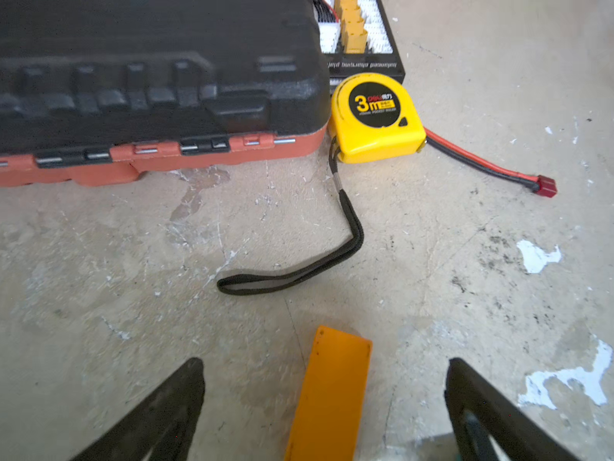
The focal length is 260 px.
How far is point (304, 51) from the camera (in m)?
0.134
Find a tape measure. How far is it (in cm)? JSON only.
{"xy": [377, 118], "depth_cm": 16.6}
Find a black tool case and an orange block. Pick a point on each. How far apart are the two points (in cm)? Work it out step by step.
Black tool case: pixel (118, 79), depth ~ 11.7 cm
Orange block: pixel (329, 399), depth ~ 11.7 cm
Difference in the image plane ~ 16.6 cm
Depth difference = 11.7 - 11.7 = 0.0 cm
Total distance = sqrt(difference in the image plane**2 + depth difference**2) = sqrt(16.6**2 + 0.0**2) = 16.6 cm
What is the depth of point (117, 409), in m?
0.120
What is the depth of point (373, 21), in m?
0.218
